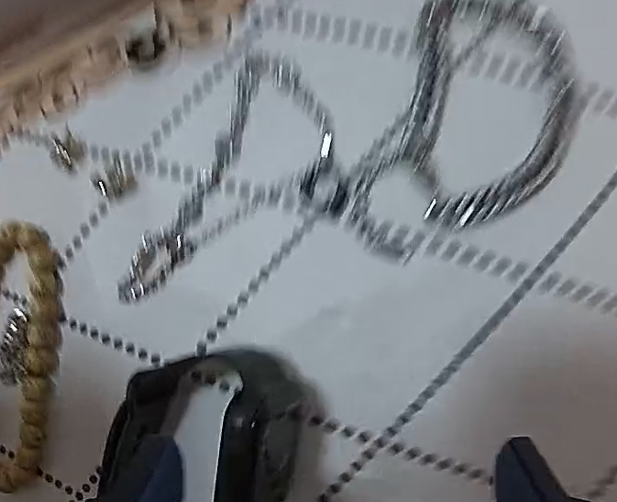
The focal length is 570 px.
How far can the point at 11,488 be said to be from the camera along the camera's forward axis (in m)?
0.176

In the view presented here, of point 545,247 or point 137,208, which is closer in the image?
point 545,247

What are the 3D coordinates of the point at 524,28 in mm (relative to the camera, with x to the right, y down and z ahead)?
(65, -69, 155)

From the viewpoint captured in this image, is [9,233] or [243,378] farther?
[9,233]

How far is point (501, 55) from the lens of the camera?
0.156m

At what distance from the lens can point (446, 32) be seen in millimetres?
160

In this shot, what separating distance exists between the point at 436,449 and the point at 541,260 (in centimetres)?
6.0

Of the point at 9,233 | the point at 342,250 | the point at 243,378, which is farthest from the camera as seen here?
the point at 9,233

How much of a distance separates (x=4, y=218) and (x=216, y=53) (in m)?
0.099

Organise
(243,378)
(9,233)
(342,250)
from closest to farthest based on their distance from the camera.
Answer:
(243,378) < (342,250) < (9,233)

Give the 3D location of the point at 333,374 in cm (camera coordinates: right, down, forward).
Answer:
(0.7, 3.5, 15.6)

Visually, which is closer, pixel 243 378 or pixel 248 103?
pixel 243 378

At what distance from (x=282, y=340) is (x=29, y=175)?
0.372 feet

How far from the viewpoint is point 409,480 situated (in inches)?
5.83

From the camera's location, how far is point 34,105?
0.193 meters

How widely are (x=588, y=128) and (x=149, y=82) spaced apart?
14.0 centimetres

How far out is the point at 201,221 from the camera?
0.171 m

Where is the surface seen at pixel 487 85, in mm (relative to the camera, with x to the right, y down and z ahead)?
(52, -49, 156)

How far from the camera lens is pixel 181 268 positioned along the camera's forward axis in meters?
0.171

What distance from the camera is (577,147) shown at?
0.148 meters

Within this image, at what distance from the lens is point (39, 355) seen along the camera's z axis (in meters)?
0.175

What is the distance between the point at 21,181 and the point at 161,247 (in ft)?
0.224
